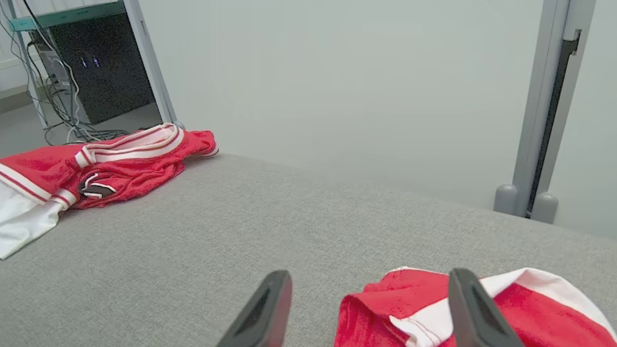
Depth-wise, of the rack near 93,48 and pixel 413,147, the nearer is pixel 413,147.
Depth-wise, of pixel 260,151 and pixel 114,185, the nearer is pixel 114,185.
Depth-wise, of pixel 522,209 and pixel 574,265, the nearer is pixel 574,265.
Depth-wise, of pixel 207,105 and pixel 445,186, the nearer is pixel 445,186.
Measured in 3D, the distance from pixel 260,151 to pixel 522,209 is 690 mm.
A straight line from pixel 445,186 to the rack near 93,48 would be 1997 mm long.
